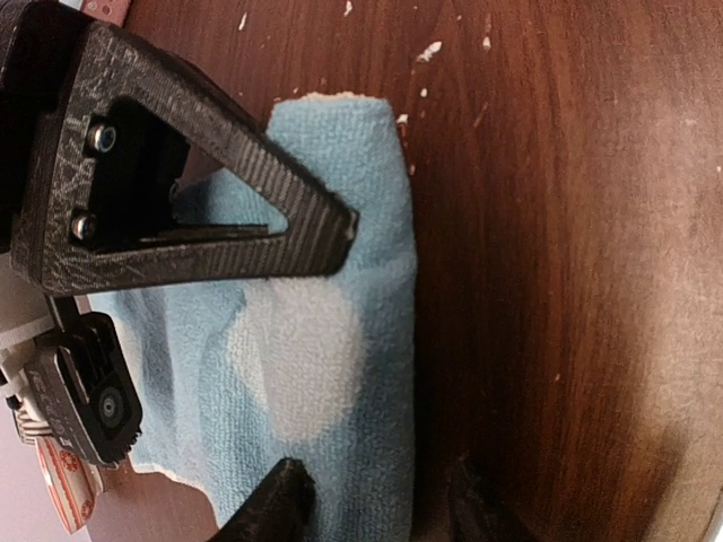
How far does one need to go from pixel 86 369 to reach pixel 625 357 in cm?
15.6

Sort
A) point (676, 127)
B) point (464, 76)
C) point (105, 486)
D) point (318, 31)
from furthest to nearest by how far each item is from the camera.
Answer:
point (105, 486), point (318, 31), point (464, 76), point (676, 127)

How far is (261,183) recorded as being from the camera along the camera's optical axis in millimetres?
77

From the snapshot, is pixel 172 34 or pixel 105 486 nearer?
pixel 172 34

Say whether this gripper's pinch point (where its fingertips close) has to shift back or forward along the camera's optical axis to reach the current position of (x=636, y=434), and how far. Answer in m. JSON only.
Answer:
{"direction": "back", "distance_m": 0.023}

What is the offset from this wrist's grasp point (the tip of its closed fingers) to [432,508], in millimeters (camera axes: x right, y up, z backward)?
(17, -15, -6)

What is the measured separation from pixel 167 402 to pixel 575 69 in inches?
7.63

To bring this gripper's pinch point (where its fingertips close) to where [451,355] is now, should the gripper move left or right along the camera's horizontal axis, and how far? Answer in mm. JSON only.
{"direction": "right", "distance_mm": 20}

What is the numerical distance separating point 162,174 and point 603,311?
0.395ft

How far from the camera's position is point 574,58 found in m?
0.074

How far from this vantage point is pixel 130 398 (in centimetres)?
12.3

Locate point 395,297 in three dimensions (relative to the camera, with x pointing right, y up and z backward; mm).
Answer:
(6, -3, -87)

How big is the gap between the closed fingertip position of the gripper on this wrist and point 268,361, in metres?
0.043

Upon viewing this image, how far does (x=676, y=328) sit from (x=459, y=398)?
5.7 cm

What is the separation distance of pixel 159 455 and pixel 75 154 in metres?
0.160

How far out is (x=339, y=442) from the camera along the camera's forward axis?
0.082 metres

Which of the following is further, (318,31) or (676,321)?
(318,31)

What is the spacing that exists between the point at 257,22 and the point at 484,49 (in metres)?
0.107

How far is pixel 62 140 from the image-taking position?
0.061m

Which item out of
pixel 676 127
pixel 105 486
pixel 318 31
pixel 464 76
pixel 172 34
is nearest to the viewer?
pixel 676 127

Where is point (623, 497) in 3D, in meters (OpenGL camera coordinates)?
(0.063, -0.054, -0.070)

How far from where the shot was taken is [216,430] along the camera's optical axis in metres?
0.108

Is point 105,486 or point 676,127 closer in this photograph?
point 676,127

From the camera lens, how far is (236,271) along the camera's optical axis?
0.084m

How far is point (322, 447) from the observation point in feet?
0.272

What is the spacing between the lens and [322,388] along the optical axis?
0.274 ft

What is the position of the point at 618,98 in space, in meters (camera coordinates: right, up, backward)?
(0.058, 0.043, -0.069)
